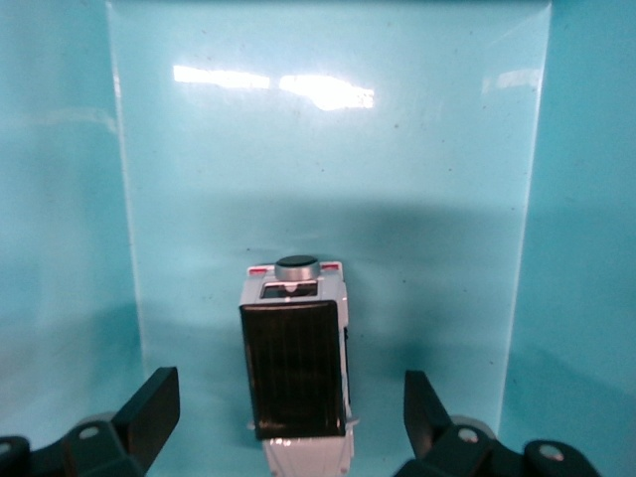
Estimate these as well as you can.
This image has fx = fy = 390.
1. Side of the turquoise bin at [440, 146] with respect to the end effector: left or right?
Right.
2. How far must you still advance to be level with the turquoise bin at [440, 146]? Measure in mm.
51 mm.
